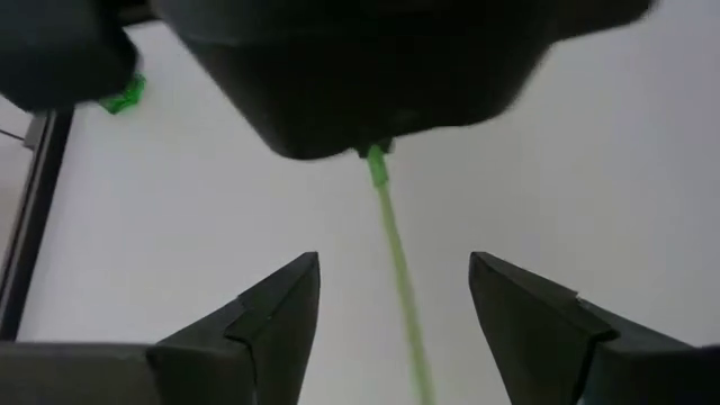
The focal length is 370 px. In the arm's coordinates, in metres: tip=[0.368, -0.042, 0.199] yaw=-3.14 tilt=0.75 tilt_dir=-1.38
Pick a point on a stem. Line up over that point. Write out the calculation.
Stem: at (402, 295)
Going straight down, the gripper lands at: (419, 321)
Error right in the picture ≈ -0.013 m
Error up in the picture ≈ 0.021 m
Picture right, in the arm's axes = (cos(yaw), sin(yaw)) = (cos(-3.14), sin(-3.14)) = (-1.000, -0.002)
Picture up, in the arm's axes = (-sin(yaw), cos(yaw)) = (0.002, -1.000)
Move = error right * picture right + error up * picture up = -0.013 * (-1.000, -0.002) + 0.021 * (0.002, -1.000) = (0.013, -0.021) m
Target = tip + move = (0.368, -0.042) + (0.013, -0.021) = (0.381, -0.063) m
Length of the move = sqrt(0.013^2 + (-0.021)^2) = 0.025 m
Lined up before moving (within 0.02 m)? 0.025 >= 0.02, so no
